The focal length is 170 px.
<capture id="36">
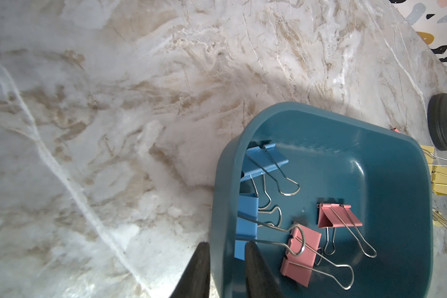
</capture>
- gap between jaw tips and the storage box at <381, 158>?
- ~21.6 cm
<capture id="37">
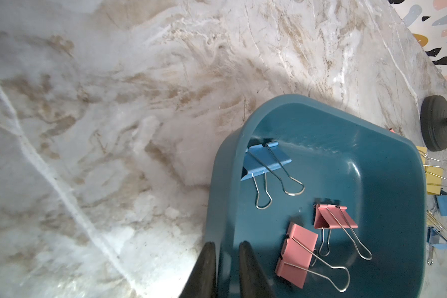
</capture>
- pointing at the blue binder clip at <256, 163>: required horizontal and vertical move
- 2.4 cm to the right and 1.3 cm up
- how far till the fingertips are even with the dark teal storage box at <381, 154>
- ~11.1 cm
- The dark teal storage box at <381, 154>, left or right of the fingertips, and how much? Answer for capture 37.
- 17.6 cm to the right
